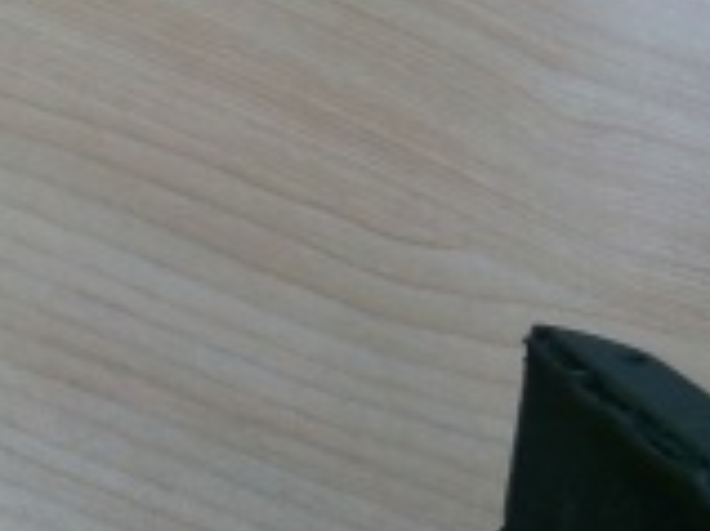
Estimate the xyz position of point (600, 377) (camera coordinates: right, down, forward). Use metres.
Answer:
(0.021, 0.010, 0.094)

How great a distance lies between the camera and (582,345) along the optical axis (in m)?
0.10

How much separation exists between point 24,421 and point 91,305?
0.02m

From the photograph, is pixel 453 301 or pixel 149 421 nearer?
pixel 149 421

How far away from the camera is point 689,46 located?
249 millimetres

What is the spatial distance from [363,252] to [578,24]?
0.10 meters

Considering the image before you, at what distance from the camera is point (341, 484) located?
15.1 centimetres

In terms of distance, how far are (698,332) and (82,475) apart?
0.12 metres

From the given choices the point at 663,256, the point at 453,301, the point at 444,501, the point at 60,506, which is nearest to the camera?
the point at 60,506

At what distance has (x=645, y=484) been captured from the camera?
8.4 cm

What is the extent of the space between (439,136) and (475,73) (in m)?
0.02

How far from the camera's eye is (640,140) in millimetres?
223

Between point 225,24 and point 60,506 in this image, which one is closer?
point 60,506

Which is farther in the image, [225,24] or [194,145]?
[225,24]

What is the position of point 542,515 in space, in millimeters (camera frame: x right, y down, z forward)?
(18, 25, 100)

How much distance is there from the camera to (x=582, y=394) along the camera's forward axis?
9.3 cm

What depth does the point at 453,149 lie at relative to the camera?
8.05 inches

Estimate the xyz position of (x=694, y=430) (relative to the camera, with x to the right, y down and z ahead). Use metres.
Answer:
(0.026, 0.013, 0.084)

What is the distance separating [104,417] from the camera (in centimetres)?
14.5

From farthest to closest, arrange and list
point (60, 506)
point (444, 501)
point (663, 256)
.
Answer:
point (663, 256) → point (444, 501) → point (60, 506)

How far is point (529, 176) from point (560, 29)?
0.05 meters

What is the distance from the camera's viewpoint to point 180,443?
14.6 centimetres
